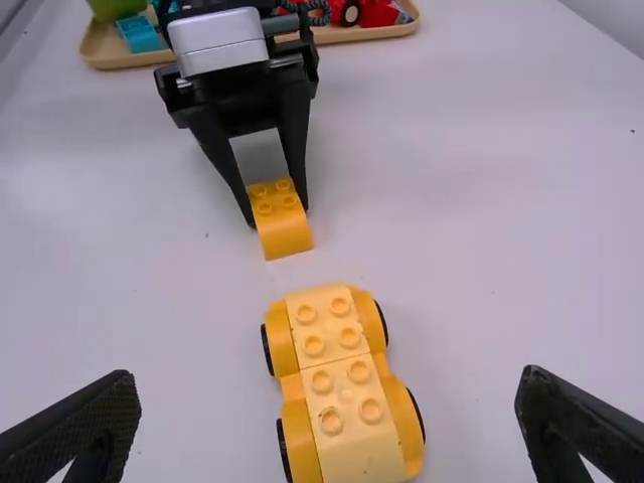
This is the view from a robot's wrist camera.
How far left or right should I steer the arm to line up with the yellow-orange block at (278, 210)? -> Left by 30 mm.
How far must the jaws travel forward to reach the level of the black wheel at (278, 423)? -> 47 mm.
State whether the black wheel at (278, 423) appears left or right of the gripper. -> Left.
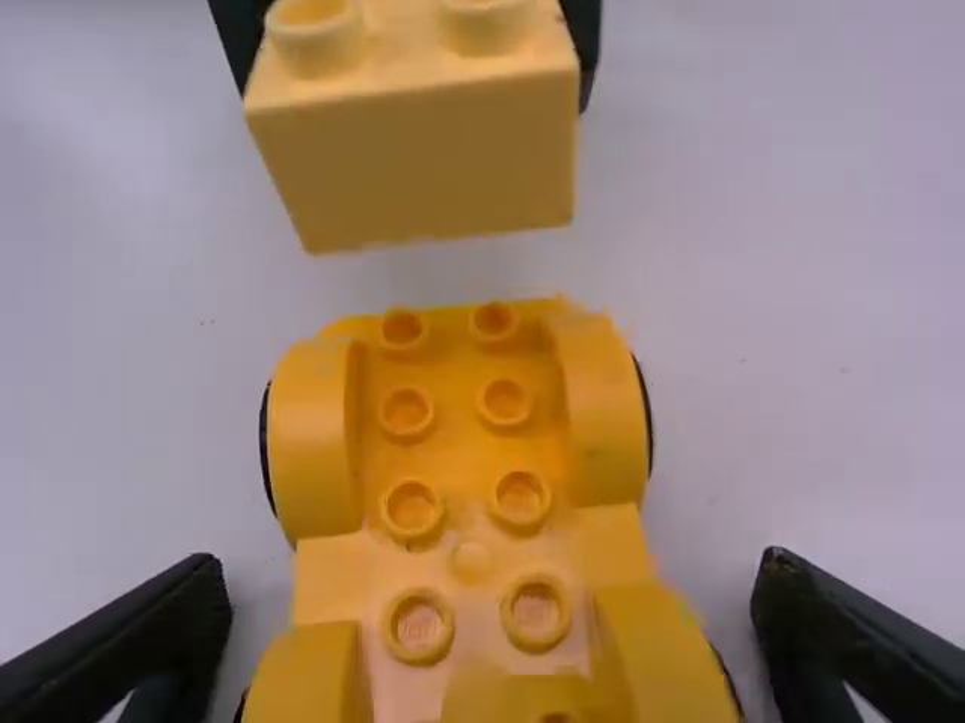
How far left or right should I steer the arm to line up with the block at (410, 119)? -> Left by 8 mm.
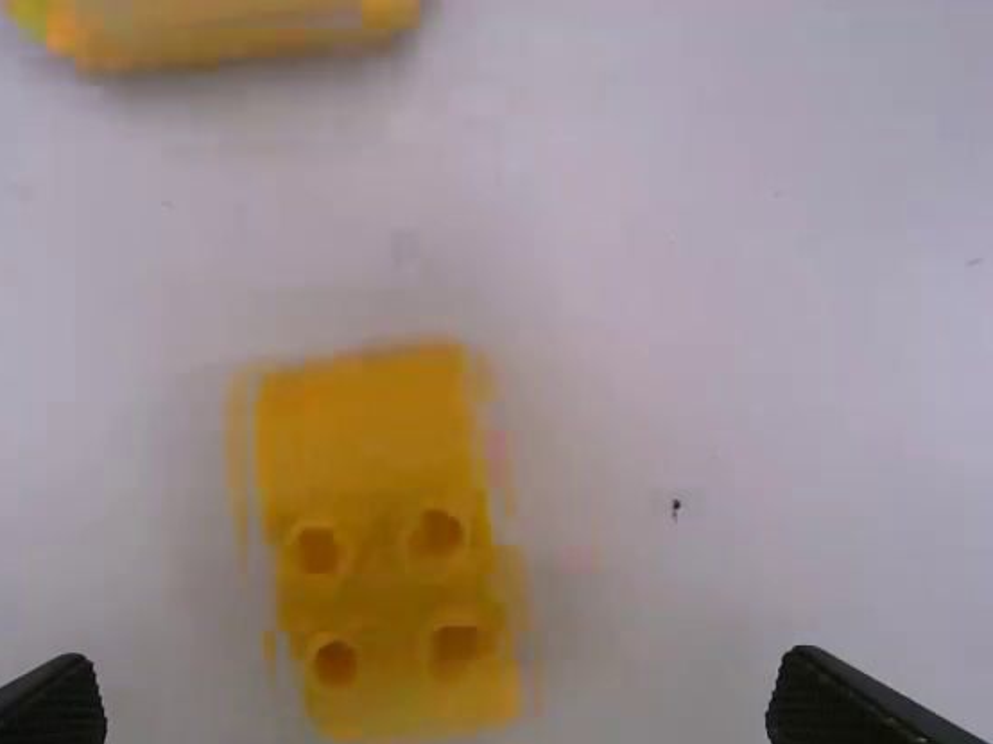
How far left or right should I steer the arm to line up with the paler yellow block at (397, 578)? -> Left by 6 mm.
